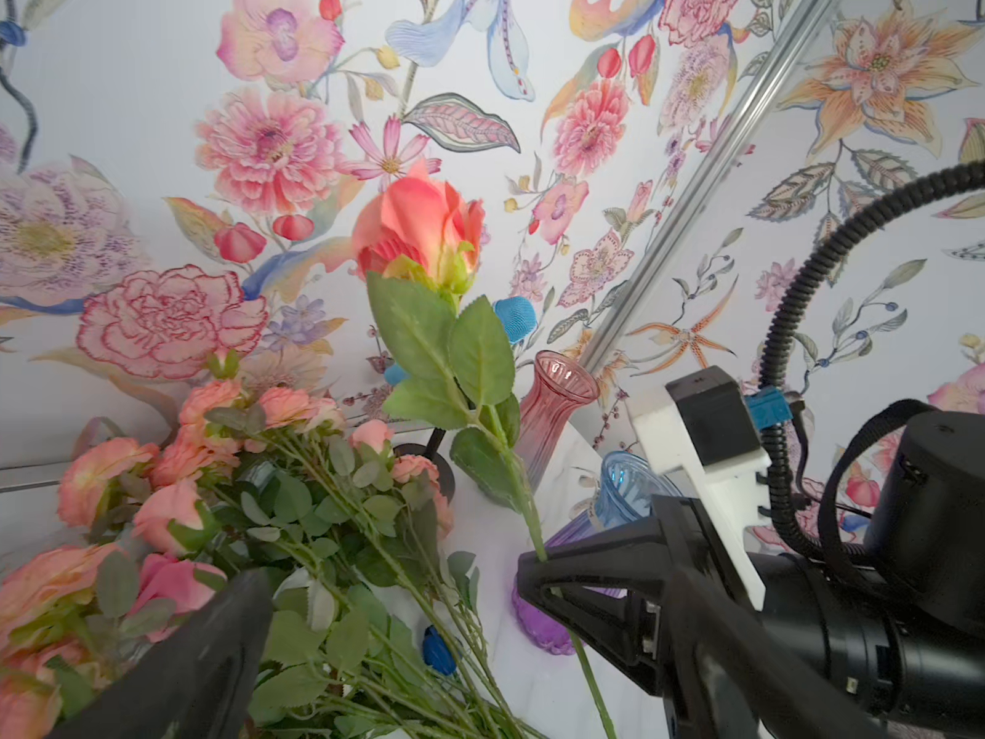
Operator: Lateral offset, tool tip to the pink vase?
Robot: right by 118 millimetres
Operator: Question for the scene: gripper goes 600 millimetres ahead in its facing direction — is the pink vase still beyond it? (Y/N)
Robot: N
